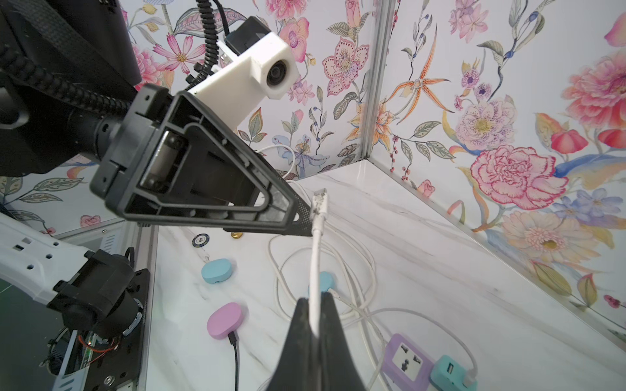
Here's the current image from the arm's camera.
Operator: Tool tip moves 7 cm along its heading. Still short of the purple power strip afterwards? Write 1 for yes and 0 for no.
Robot: 1
Operator: In its own camera frame, must the tool tip rise or drop to point straight at the purple power strip?
Robot: Down
Operator: The purple power strip, relative to the gripper: left side or right side?
Robot: Right
